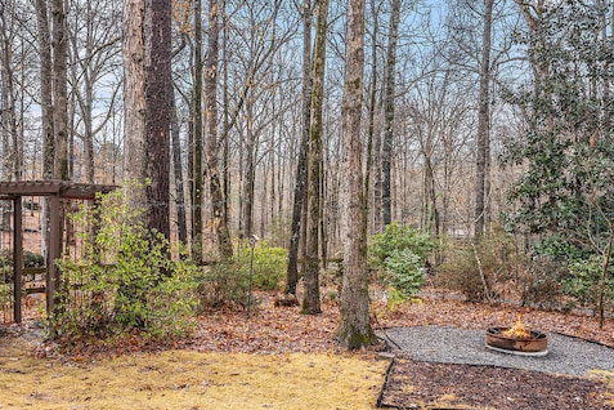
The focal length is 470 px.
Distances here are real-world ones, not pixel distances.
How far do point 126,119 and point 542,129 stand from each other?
9.61 m

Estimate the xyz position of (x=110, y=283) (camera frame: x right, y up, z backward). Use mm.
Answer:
(-2421, -962, -5808)

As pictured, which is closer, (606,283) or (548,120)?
(606,283)

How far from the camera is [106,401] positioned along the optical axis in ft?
14.0

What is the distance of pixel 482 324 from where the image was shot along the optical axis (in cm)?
852

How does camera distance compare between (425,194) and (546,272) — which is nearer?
(546,272)

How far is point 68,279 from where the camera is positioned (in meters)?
5.67

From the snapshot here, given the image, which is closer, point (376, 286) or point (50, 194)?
point (50, 194)

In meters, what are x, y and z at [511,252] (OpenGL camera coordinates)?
(4.55, -1.05, -10.30)

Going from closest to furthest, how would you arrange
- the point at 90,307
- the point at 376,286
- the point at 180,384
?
the point at 180,384
the point at 90,307
the point at 376,286

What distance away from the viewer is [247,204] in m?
13.1

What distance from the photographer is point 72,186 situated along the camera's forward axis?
632 centimetres

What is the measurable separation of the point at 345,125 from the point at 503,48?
9.39 meters

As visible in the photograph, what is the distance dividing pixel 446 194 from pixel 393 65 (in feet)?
21.7

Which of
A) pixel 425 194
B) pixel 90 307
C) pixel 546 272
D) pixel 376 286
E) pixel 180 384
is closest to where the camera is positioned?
pixel 180 384

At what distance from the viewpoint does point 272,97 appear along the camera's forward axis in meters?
15.9

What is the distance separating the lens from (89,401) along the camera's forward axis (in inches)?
167

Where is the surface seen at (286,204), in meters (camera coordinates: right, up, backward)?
(-1.65, 0.03, -38.05)

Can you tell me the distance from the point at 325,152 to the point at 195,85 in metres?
9.89

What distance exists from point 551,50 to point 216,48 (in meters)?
7.95

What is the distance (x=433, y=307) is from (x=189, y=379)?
6.63 meters

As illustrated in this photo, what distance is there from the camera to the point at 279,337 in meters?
7.13

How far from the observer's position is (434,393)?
15.3 feet
